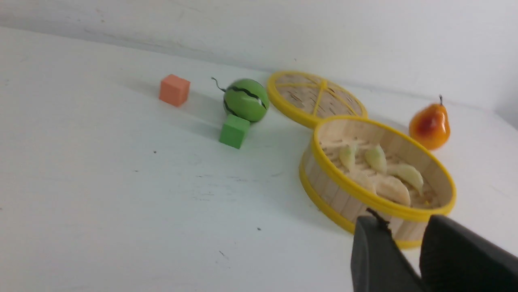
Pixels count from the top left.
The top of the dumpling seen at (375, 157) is 0.051 meters above the table.
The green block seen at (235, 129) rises 0.035 meters from the table.
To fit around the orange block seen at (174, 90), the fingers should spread 0.048 meters.
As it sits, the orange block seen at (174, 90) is 0.037 meters tall.
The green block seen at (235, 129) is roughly 0.038 meters across.
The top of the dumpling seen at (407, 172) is 0.050 meters above the table.
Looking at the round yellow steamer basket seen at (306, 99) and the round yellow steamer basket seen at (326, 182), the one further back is the round yellow steamer basket seen at (306, 99).
